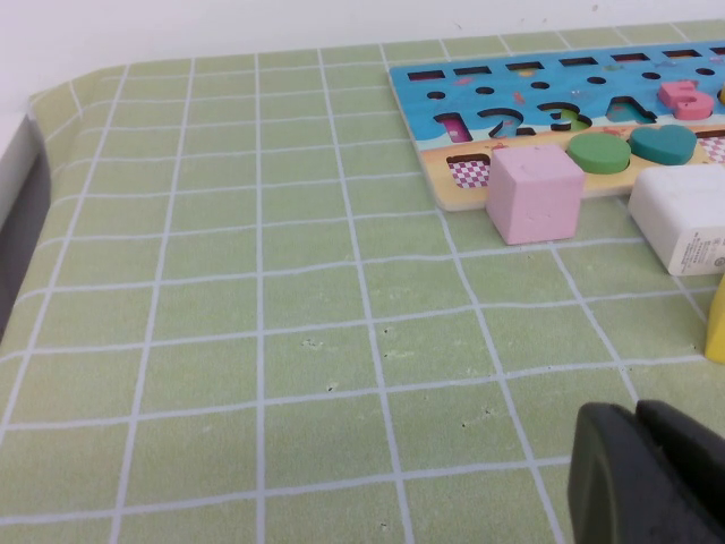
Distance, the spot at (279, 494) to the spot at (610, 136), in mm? About 289 mm.
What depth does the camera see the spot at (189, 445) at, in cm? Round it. The camera is 25 cm from the spot at (189, 445).
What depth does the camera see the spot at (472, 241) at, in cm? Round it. Maybe 35 cm.
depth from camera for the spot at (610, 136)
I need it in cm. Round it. About 41 cm from the camera.
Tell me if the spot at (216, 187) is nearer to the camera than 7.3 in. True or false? False
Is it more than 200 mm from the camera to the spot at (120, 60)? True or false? True
